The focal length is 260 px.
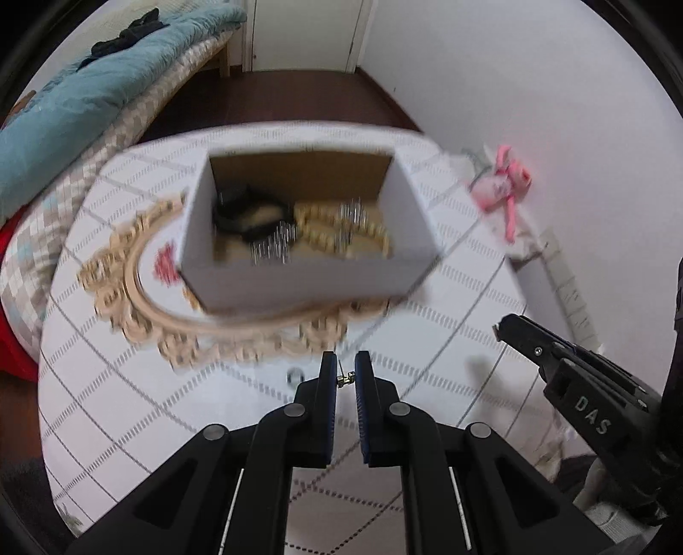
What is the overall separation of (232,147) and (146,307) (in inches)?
9.32

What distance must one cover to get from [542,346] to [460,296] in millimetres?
122

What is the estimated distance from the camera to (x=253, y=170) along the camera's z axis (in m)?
0.212

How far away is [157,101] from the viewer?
1.371ft

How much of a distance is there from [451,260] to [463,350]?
10.0 cm

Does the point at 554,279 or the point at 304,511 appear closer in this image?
the point at 304,511

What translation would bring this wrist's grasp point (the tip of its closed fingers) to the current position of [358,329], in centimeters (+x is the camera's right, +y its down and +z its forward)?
(1.3, -0.3, 8.4)

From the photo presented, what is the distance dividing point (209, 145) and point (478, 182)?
0.740 m

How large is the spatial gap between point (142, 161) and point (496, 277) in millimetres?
502

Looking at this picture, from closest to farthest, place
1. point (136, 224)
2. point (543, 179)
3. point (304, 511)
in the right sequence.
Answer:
point (304, 511), point (136, 224), point (543, 179)

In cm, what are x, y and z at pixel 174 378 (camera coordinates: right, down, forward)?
(-13.2, 6.9, 16.6)

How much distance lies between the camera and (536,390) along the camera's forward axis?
0.214 meters

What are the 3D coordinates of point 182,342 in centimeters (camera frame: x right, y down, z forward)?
(-13.0, 4.2, 18.0)

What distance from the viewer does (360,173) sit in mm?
242

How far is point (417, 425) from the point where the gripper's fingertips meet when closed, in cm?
7.0

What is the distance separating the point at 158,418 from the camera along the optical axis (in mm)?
148

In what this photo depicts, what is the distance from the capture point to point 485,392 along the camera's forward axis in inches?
8.12

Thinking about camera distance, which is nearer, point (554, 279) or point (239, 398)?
point (239, 398)

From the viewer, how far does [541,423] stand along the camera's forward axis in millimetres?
197

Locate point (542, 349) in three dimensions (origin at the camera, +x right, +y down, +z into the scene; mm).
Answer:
(128, 38, 129)

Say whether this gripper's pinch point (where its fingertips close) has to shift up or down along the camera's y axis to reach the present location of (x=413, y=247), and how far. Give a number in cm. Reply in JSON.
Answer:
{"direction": "up", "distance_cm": 7.0}

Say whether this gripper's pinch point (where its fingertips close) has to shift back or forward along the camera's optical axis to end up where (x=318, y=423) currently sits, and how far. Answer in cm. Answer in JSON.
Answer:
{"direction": "back", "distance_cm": 6.0}

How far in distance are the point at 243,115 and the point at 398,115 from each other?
897 mm

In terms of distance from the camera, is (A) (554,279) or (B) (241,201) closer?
(B) (241,201)

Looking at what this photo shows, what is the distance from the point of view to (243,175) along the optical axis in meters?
0.214

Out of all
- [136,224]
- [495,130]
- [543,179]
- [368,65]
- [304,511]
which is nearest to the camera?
[304,511]

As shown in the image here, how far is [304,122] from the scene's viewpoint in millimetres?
1132
